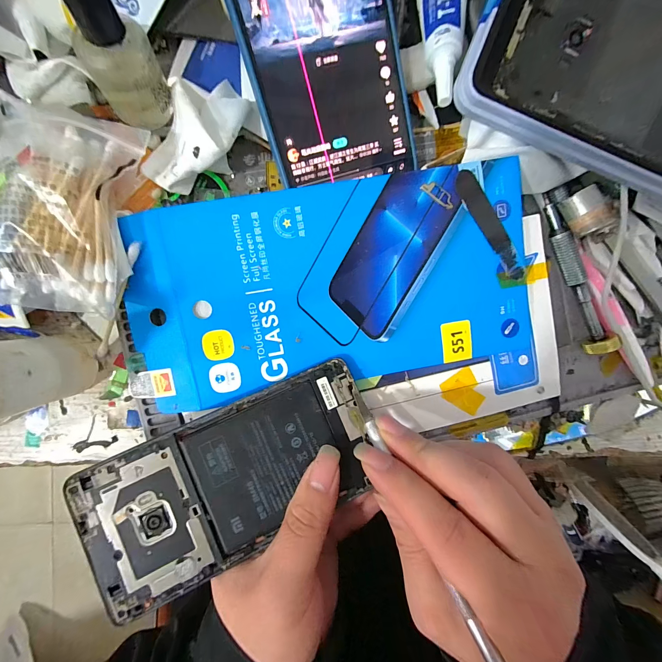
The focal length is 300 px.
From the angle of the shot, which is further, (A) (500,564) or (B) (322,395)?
(B) (322,395)

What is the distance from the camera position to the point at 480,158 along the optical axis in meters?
0.170

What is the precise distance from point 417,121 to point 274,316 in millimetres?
156

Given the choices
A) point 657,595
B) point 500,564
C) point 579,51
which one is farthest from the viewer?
point 657,595

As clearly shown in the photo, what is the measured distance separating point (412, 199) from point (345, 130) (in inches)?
2.12

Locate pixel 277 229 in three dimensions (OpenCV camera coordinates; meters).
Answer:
(-0.030, -0.057, 0.165)

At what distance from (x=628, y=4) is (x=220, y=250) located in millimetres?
242

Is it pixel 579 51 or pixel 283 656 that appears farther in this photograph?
pixel 579 51

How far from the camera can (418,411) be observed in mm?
189

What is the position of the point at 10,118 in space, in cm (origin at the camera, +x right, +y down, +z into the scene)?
(-16.5, -10.9, 15.2)

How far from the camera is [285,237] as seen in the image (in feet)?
0.546

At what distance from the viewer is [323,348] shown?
17.8 centimetres

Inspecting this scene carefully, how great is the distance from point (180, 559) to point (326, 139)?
0.234 meters

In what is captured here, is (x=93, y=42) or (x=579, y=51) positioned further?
(x=579, y=51)

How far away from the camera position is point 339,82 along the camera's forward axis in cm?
15.9

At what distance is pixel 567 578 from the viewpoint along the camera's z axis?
0.123 metres

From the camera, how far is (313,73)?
0.509ft

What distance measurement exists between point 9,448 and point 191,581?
0.137 meters

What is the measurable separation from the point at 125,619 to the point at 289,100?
0.271 metres

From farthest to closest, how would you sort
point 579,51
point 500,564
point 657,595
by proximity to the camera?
point 657,595, point 579,51, point 500,564

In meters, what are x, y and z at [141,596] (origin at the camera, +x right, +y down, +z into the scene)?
(-0.093, 0.130, 0.145)

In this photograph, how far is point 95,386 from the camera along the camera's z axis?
0.591ft

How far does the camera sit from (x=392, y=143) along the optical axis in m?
0.173
